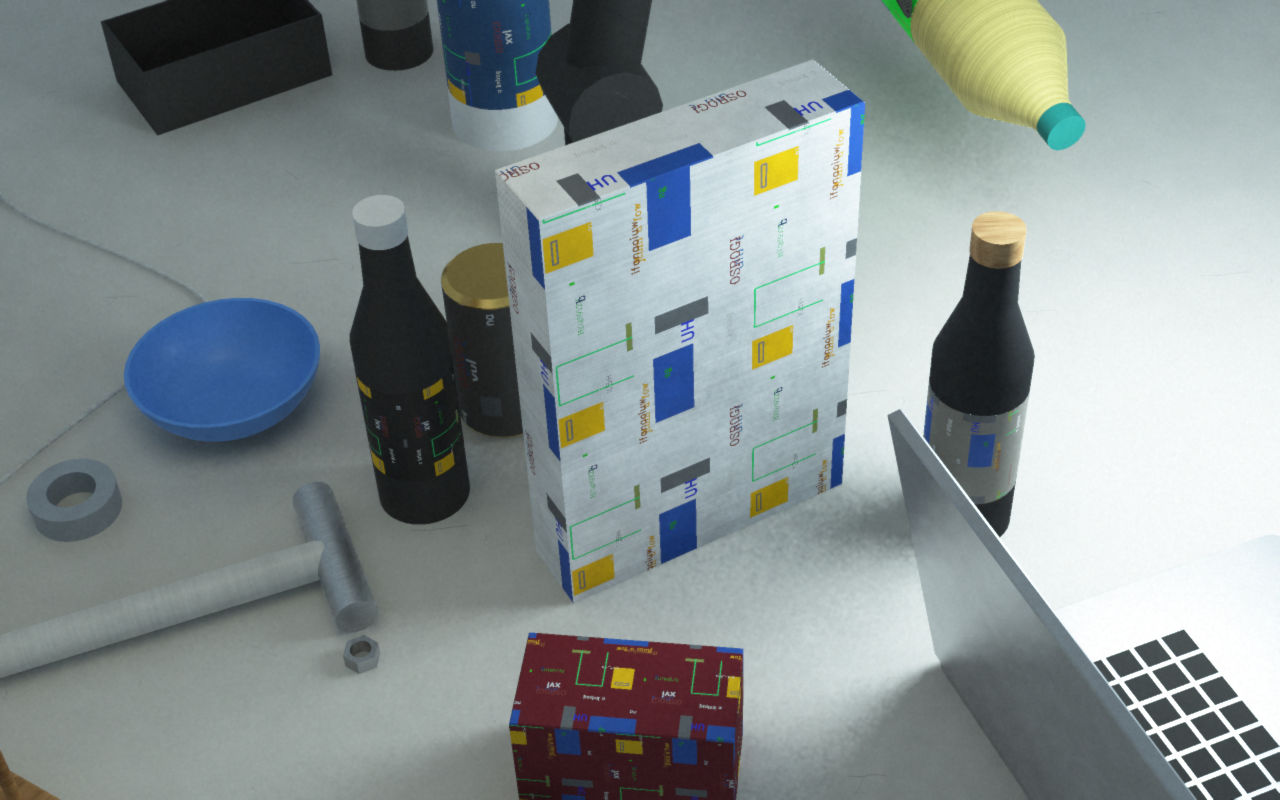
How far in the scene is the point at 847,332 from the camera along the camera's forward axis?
1.097m

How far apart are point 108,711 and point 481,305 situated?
33.3 cm

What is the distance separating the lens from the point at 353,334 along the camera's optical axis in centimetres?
109.1

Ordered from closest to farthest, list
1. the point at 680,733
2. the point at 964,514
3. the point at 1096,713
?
the point at 1096,713 → the point at 964,514 → the point at 680,733

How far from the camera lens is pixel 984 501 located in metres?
1.116

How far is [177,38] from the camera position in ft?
5.176

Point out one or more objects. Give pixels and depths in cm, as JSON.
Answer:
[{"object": "bottle", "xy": [984, 372], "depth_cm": 104.7}, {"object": "bowl", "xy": [223, 368], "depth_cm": 128.7}]

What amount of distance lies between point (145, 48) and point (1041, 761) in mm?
1019

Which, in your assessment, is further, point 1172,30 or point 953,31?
point 1172,30

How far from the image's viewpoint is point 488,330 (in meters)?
1.161

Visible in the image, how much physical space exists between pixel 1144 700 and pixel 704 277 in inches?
13.79

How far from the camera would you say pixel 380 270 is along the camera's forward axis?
105.1cm

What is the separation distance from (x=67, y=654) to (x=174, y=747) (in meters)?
0.098

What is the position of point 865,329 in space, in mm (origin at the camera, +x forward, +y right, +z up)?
(1301, 162, 51)

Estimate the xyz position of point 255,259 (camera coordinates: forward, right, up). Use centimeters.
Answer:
(138.4, -29.3, 10.7)

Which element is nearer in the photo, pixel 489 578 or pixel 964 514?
pixel 964 514

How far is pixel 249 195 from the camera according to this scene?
144.5cm

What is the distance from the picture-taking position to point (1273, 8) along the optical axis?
5.238 feet
